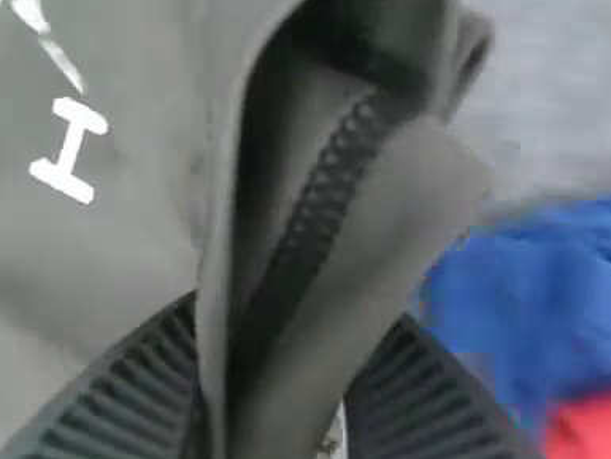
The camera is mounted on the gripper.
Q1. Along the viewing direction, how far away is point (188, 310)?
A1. 3.8 inches.

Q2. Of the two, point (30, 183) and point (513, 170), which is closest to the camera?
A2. Point (30, 183).

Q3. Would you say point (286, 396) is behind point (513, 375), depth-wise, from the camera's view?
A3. Nope.

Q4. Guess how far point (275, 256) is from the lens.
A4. 3.6 inches.

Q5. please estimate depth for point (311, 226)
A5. 3.5 inches.

